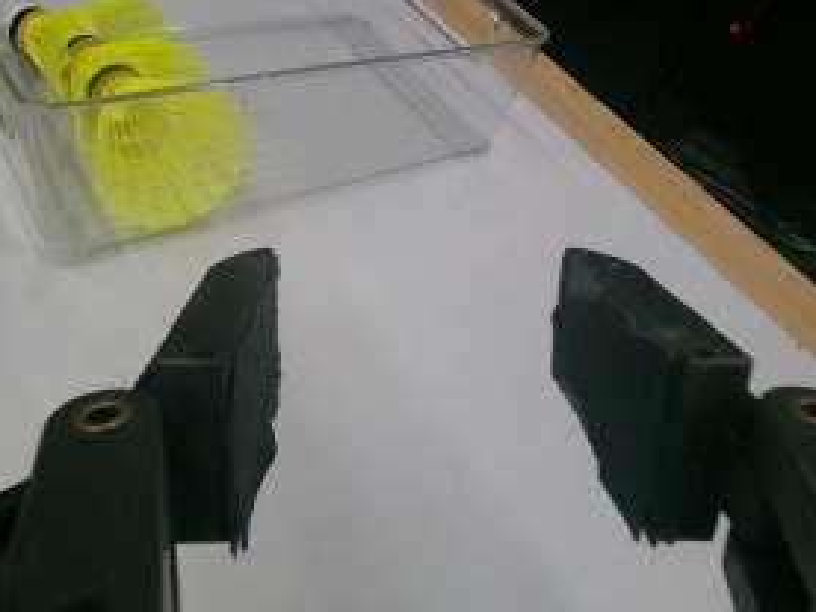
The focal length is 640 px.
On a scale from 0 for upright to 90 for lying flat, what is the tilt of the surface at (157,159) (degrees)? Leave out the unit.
3
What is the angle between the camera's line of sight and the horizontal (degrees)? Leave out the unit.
48
